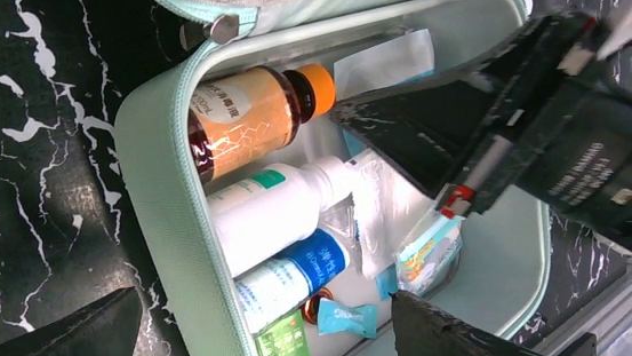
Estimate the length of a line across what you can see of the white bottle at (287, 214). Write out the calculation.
Real size ≈ 4.1 cm
Edges: (265, 170), (300, 240)
Size in pixels = sqrt((300 - 265)^2 + (240 - 170)^2) = 78 px
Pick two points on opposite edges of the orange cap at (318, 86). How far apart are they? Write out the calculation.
Real size ≈ 2.6 cm
Edges: (311, 64), (327, 111)
Size in pixels = sqrt((327 - 311)^2 + (111 - 64)^2) = 50 px
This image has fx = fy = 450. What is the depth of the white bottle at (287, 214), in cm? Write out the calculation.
Depth = focal length * real size / size in pixels = 450 * 4.1 / 78 = 23.7 cm
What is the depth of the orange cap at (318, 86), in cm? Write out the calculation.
Depth = focal length * real size / size in pixels = 450 * 2.6 / 50 = 23.4 cm
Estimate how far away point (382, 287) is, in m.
0.332
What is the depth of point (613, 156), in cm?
18.9
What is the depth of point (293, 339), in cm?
27.5
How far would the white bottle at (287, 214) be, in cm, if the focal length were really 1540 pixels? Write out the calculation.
Depth = focal length * real size / size in pixels = 1540 * 4.1 / 78 = 80.9 cm
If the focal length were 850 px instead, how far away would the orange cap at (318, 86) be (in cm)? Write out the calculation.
Depth = focal length * real size / size in pixels = 850 * 2.6 / 50 = 44.2 cm
